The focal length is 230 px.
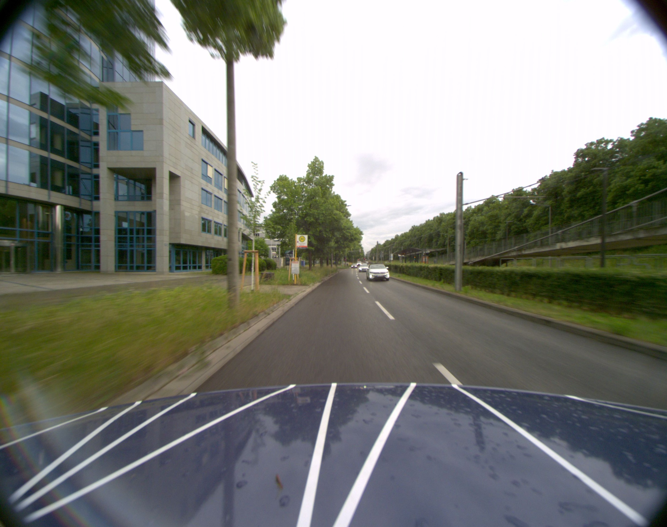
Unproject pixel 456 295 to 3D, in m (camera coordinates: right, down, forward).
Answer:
(5.65, 1.37, 10.89)

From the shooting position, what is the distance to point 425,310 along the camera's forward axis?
8.30 metres

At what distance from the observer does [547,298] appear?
7931 mm

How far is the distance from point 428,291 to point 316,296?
20.1 feet

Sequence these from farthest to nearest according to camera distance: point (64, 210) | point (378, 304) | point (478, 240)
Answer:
point (478, 240)
point (64, 210)
point (378, 304)

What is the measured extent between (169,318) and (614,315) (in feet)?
33.7

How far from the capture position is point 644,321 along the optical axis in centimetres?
540

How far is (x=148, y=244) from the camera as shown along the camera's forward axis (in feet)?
83.5

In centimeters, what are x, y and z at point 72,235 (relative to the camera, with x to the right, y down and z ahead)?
(-2783, -324, 2490)

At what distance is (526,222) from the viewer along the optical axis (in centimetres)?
5027

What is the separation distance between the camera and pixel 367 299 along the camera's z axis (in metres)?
11.4

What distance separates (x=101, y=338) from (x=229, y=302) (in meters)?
2.56

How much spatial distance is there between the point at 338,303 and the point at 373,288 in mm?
6314

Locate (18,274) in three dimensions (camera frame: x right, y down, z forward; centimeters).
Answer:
(-2621, 73, 1939)

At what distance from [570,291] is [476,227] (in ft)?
214

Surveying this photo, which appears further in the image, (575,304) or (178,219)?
(178,219)

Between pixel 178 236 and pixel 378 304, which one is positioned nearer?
pixel 378 304

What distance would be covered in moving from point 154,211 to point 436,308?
29610mm

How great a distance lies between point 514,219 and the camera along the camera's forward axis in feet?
161

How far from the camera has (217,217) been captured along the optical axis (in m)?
31.9

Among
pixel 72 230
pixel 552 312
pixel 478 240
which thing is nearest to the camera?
pixel 552 312

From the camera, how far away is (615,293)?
19.5 ft

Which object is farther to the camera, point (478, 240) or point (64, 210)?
point (478, 240)
